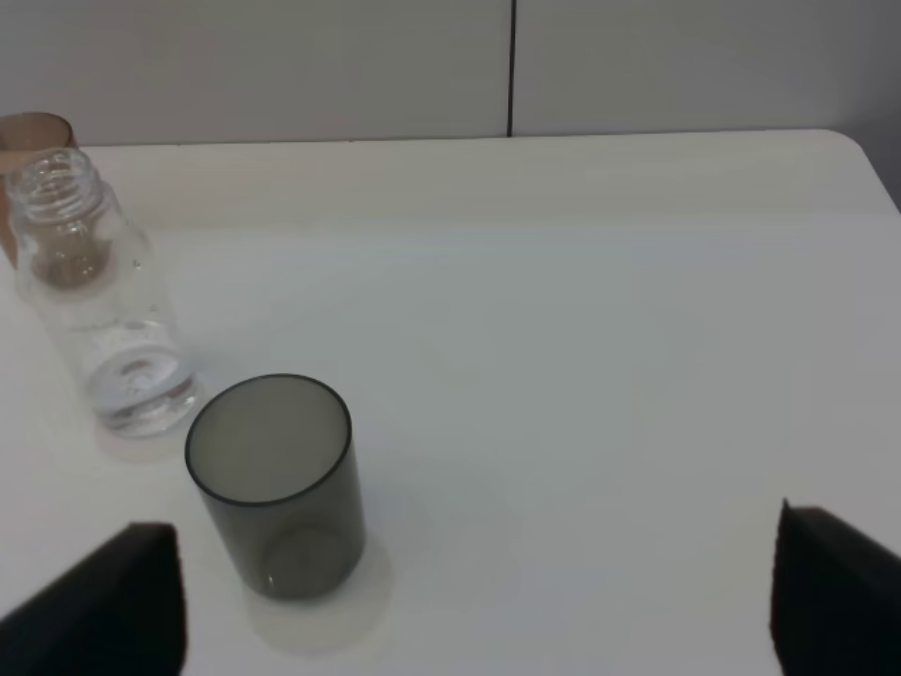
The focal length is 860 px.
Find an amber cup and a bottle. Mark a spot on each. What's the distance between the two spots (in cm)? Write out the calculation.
Amber cup: pixel (35, 134), depth ≈ 53.3 cm
Bottle: pixel (97, 324), depth ≈ 42.1 cm
Gap across the image ≈ 14.6 cm
Depth gap = 53.3 - 42.1 = 11.2 cm
Straight-line distance = sqrt(gap across the image^2 + depth gap^2) = sqrt(14.6^2 + 11.2^2) = 18.4 cm
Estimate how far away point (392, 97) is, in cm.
66.1
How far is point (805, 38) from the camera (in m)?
0.622
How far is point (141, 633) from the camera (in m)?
0.098
